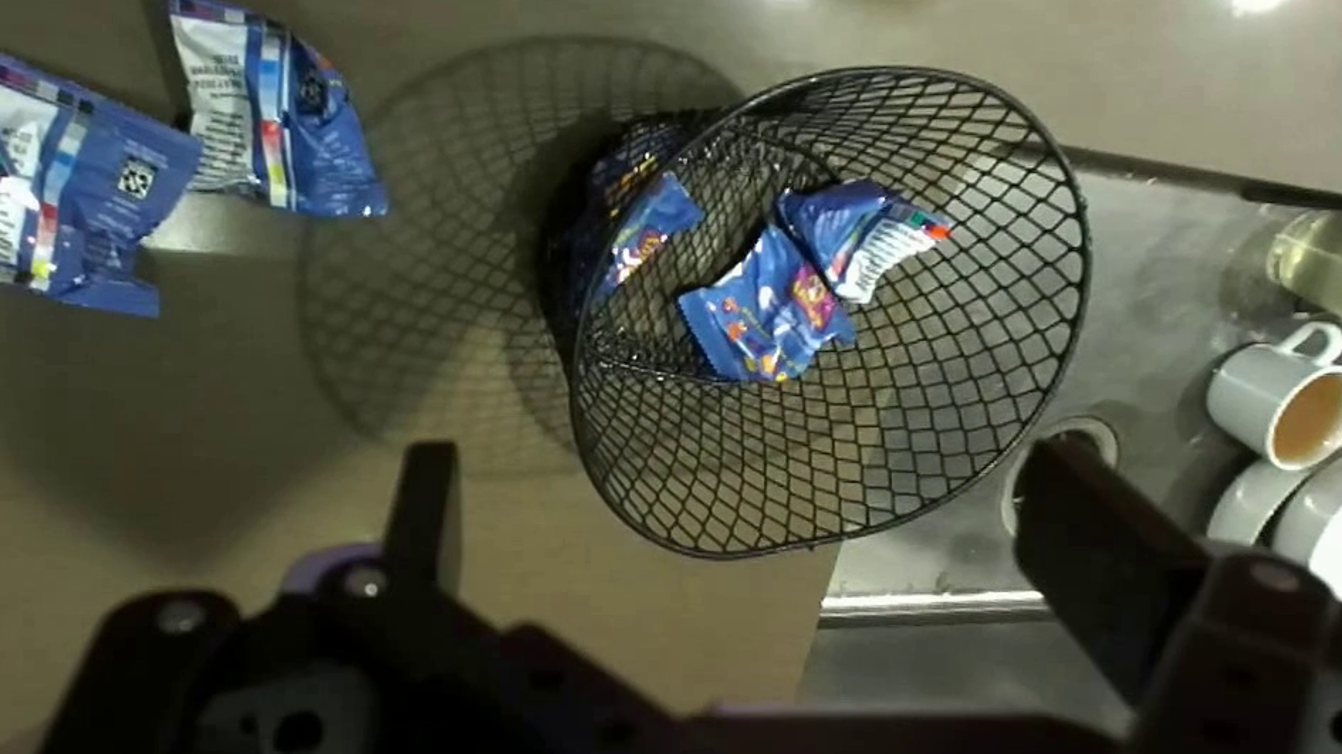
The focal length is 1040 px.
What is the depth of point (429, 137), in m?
0.39
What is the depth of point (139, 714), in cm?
9.3
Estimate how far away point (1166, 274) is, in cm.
78.1
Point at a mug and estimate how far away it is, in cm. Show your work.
Location: (1293, 398)
Opposite edges: (1263, 460), (1301, 354)
Apparent size = √((1301 - 1263)² + (460 - 354)²) = 113 px
True size ≈ 8.5 cm
Depth = focal length · true size / apparent size = 1040 · 8.5 / 113 = 78.2 cm
